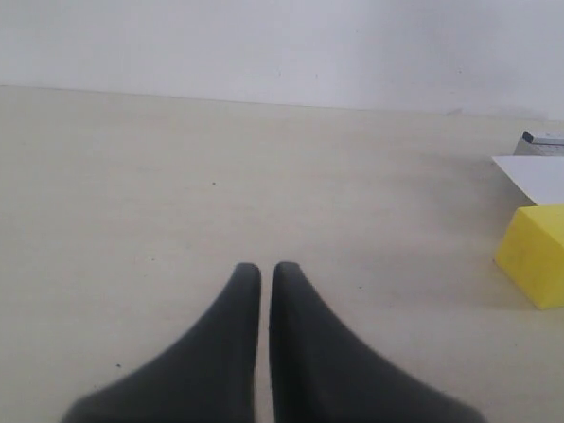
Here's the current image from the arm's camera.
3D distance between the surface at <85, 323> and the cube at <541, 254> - 13.9 inches
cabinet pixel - no cabinet in this image
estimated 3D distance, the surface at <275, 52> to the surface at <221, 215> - 11.8 inches
